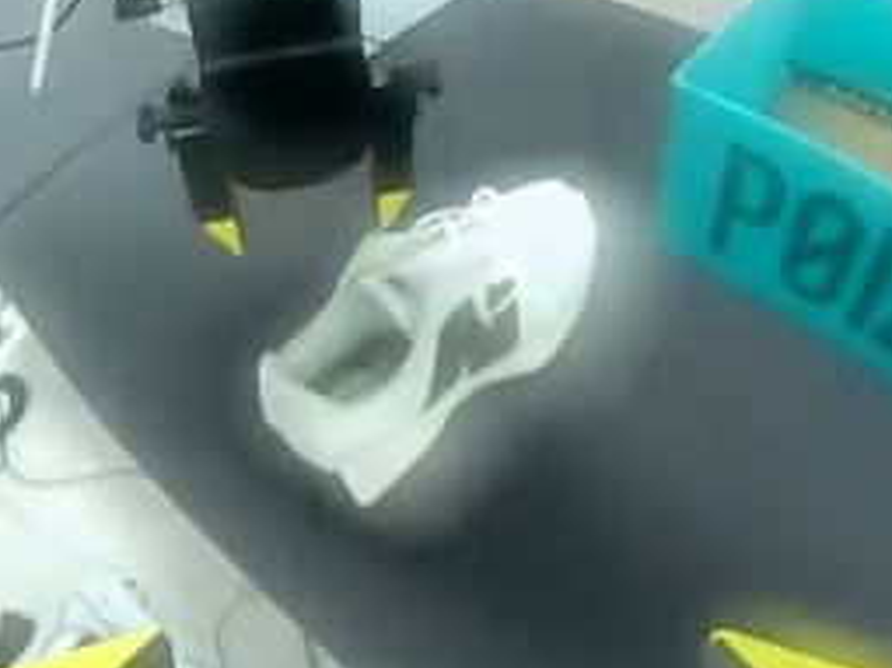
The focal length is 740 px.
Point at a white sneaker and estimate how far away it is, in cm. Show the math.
Pixel: (452, 306)
Edges: (367, 236), (487, 387)
Size in pixels = sqrt((487 - 367)**2 + (387 - 236)**2) = 193 px
Physical size ~ 12.7 cm
Distance = focal length * physical size / size in pixels = 740 * 12.7 / 193 = 48.7 cm
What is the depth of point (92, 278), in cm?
63.5
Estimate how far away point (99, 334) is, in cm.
59.6
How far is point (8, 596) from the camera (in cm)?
127.4
